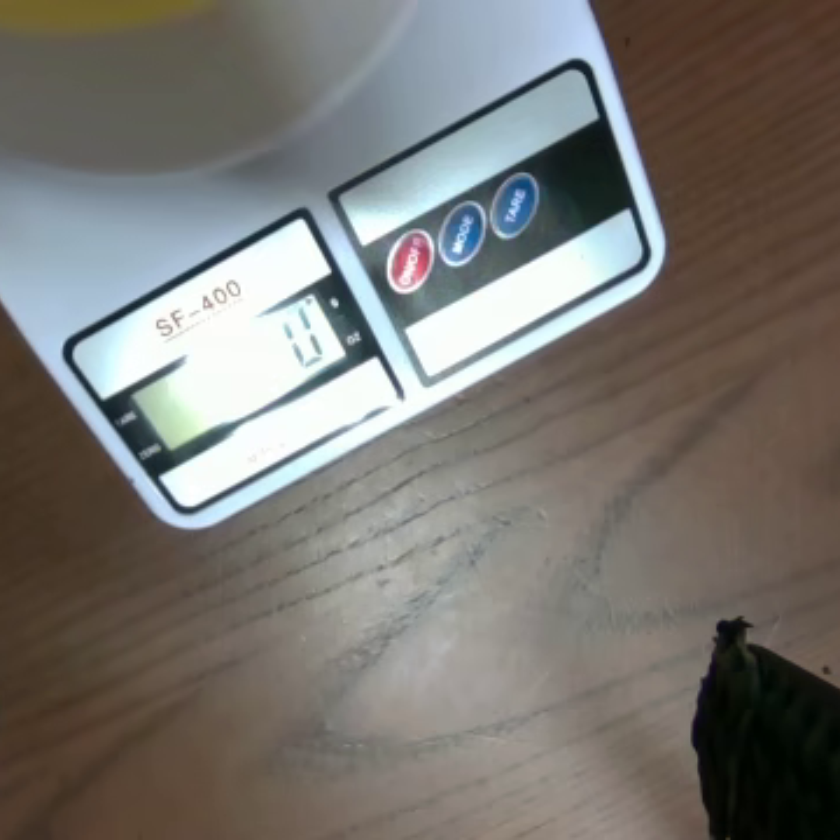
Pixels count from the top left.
The three-part move needed to put the fingertips on the scale near (257, 304) is 2 centimetres left, 2 centimetres up and 11 centimetres forward.
